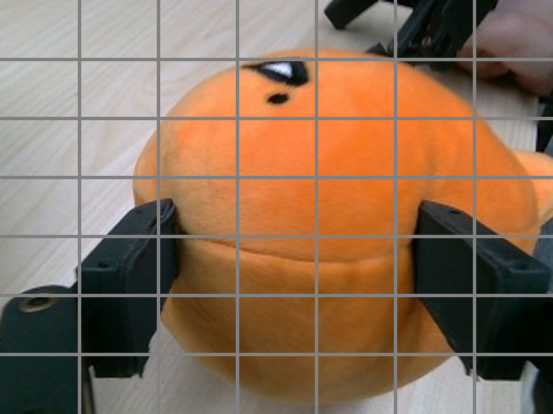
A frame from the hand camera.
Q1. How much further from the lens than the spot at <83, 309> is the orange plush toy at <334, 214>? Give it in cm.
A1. 3.0 cm.

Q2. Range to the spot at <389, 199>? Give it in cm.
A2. 8.7 cm.

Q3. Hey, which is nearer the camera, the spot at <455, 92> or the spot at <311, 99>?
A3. The spot at <311, 99>.

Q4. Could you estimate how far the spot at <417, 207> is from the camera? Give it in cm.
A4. 9.1 cm.

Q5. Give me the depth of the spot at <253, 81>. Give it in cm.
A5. 9.8 cm.

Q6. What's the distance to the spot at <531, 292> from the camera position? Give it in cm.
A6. 6.5 cm.

